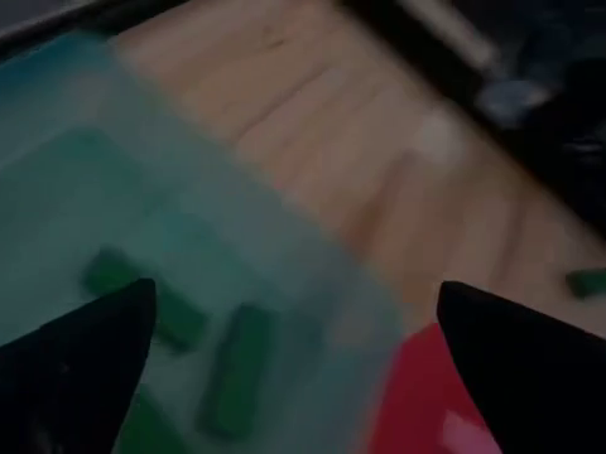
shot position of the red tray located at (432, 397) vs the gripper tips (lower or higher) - lower
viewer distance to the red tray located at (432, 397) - 29 cm
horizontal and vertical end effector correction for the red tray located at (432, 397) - right by 11 cm, down by 16 cm
